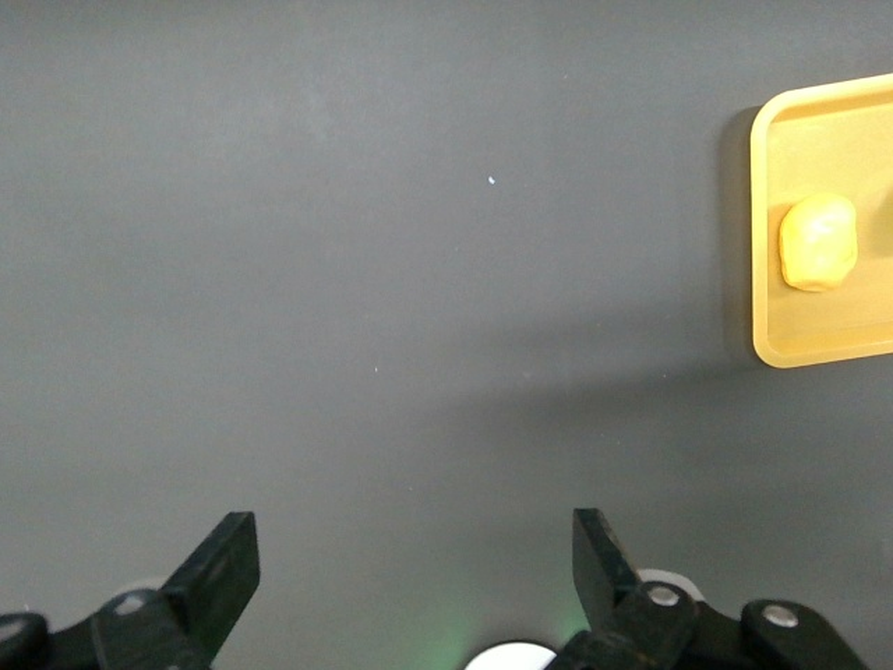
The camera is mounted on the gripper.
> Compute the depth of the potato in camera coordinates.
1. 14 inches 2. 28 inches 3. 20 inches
3. 20 inches
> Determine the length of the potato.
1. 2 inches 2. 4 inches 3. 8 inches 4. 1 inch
2. 4 inches
